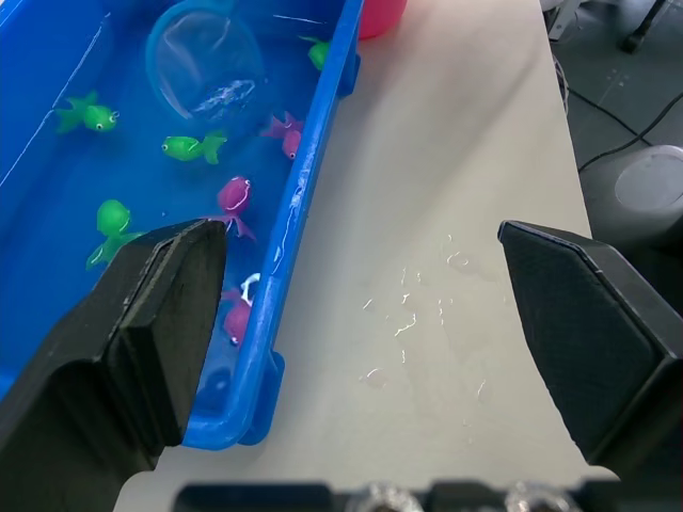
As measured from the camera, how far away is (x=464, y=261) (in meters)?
0.251

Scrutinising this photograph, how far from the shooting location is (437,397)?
0.710 ft

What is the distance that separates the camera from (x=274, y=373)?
209 millimetres

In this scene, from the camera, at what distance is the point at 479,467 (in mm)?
202

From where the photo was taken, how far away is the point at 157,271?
2.58 inches

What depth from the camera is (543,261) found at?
0.264ft

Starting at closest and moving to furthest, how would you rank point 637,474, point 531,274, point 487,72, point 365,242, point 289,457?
point 637,474, point 531,274, point 289,457, point 365,242, point 487,72

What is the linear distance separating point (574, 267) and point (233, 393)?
0.128 meters

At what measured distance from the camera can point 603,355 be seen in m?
0.064

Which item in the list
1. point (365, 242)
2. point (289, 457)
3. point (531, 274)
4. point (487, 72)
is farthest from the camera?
point (487, 72)

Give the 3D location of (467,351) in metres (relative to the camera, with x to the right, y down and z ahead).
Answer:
(0.070, 0.053, 0.227)

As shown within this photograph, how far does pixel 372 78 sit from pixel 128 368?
299 mm

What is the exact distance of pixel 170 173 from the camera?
247mm

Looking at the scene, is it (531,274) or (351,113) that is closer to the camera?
(531,274)

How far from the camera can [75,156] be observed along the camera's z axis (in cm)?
24.6

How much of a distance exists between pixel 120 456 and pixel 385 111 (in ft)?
0.920

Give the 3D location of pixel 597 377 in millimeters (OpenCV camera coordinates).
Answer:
(41, 20, 65)

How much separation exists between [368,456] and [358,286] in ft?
0.292

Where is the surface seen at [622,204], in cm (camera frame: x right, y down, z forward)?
(26.5, -4.6, 38.4)

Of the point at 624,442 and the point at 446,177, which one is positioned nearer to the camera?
the point at 624,442

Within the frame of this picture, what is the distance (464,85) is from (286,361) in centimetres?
24.2

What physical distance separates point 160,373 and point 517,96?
1.082 feet

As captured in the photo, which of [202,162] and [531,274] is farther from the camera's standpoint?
[202,162]
